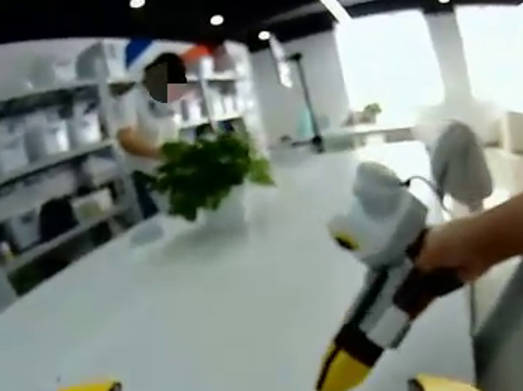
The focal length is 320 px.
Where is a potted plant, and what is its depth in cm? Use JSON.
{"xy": [203, 175], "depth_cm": 82.9}
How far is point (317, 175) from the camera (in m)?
1.38
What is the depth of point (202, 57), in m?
3.29
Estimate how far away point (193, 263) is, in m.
0.77
